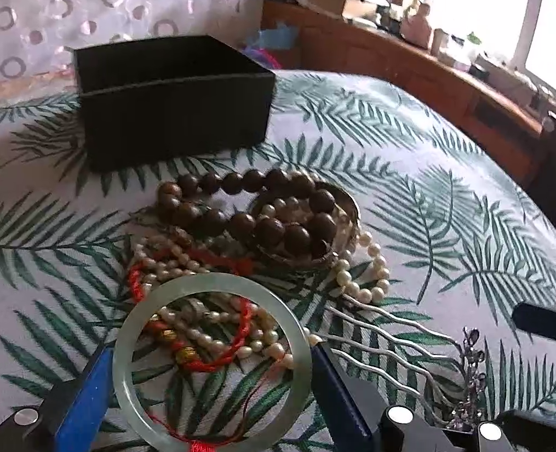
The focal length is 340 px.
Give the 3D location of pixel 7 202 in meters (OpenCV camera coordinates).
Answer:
(-0.165, -0.019, 0.159)

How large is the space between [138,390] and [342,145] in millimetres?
237

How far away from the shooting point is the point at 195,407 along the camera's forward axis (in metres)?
0.11

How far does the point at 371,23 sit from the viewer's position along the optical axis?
1.50 metres

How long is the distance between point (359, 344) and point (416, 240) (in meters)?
0.10

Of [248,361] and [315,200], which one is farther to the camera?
[315,200]

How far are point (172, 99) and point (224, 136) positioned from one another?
1.90 inches

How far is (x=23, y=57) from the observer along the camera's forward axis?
4.313ft

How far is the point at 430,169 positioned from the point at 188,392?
0.28 m

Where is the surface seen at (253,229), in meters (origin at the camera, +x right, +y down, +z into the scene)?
(-0.011, 0.002, 0.156)

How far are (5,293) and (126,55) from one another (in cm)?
22.6

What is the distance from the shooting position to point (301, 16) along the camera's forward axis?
5.556 ft

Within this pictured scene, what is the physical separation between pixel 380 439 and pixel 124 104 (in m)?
0.19

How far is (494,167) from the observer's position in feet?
1.13

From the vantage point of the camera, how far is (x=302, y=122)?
11.47 inches

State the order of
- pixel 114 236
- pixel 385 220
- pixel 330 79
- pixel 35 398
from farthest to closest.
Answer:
pixel 330 79, pixel 385 220, pixel 114 236, pixel 35 398

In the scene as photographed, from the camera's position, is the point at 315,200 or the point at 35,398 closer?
the point at 35,398

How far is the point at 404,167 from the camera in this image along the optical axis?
0.28m

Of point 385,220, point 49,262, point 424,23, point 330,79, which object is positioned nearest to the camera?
point 49,262

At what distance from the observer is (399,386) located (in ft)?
0.43

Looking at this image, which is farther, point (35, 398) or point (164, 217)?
point (164, 217)

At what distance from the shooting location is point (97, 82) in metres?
0.24

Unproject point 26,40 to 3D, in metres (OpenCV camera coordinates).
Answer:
(-1.297, -1.097, 1.268)
